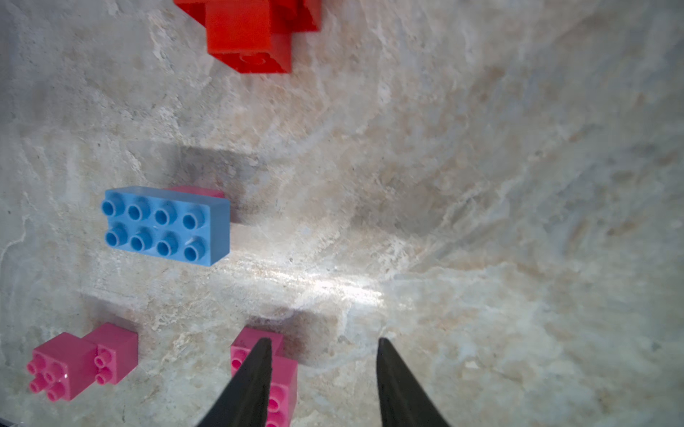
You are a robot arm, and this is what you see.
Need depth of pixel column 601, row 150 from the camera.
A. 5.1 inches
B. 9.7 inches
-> A. 5.1 inches
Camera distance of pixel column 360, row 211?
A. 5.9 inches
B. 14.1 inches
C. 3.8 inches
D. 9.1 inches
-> A. 5.9 inches
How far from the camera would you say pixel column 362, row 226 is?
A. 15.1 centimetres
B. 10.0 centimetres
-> A. 15.1 centimetres
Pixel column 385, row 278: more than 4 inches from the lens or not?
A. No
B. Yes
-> B. Yes
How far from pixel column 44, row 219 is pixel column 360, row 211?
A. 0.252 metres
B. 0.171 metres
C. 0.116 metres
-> A. 0.252 metres
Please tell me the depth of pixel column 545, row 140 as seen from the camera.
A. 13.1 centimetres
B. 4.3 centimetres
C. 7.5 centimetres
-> A. 13.1 centimetres
